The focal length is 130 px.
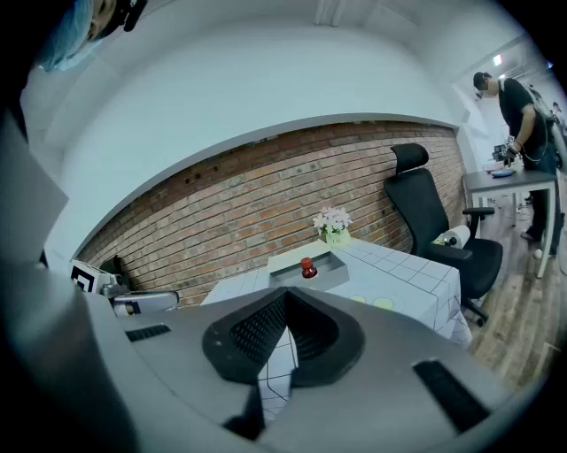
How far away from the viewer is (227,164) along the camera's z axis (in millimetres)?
698

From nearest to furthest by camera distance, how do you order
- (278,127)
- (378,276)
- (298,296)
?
(298,296)
(378,276)
(278,127)

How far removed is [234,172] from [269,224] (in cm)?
35.6

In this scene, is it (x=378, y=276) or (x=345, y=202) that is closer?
(x=378, y=276)

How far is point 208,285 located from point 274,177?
0.766m

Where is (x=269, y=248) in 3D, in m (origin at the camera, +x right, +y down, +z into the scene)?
(-0.089, 0.135, 0.743)

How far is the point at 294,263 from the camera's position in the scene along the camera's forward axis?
46.7cm

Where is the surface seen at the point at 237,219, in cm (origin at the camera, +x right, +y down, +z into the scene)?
(-26.5, -2.5, 72.1)

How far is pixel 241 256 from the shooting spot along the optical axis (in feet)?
2.406

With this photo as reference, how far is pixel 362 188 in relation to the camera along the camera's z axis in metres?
0.768

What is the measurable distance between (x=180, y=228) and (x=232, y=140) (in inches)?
23.49

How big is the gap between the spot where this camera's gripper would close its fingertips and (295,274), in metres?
0.410

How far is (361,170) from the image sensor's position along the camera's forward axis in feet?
2.499

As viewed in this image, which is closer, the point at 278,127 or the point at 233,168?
the point at 278,127

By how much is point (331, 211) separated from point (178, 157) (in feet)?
2.782

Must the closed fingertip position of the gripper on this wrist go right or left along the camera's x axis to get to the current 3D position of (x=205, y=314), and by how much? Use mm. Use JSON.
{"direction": "left", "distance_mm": 33}

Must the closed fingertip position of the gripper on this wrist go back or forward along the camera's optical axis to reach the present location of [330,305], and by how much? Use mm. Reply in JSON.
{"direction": "back", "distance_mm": 40}

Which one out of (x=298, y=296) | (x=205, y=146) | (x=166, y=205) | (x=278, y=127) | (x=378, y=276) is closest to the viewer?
(x=298, y=296)

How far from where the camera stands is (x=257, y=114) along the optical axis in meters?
0.560

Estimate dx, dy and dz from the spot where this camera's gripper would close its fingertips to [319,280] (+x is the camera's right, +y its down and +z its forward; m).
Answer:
(0.102, 0.106, 0.246)

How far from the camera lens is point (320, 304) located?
0.068 m

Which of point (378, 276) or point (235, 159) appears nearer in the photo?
point (378, 276)

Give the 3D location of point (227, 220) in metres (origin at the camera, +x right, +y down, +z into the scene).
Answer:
(-0.327, -0.020, 0.717)

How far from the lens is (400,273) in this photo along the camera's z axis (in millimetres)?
283

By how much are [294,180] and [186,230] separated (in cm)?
70.8

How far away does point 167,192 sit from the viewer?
67.4cm

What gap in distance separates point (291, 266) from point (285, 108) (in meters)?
0.767
